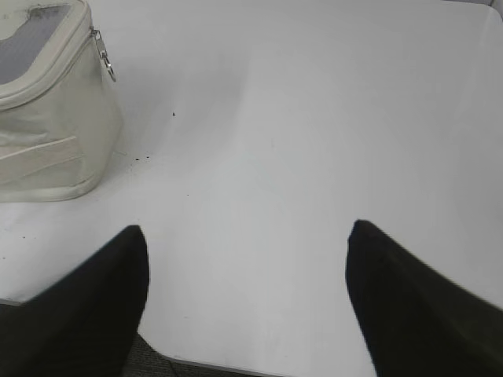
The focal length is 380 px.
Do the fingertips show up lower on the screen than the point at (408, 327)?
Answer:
No.
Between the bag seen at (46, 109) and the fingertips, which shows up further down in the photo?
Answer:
In the photo, the fingertips appear further down.
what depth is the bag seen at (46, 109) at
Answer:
The camera is separated from the bag seen at (46, 109) by 299 mm.
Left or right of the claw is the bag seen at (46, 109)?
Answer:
Relative to the gripper, the bag seen at (46, 109) is on the left.
